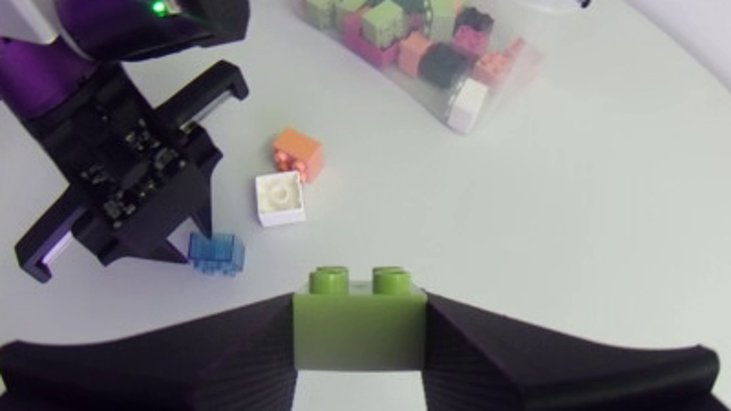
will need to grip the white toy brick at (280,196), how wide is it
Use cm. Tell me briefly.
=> Roughly 3.1cm.
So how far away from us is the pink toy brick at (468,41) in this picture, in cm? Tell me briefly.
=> 25.3cm or so.
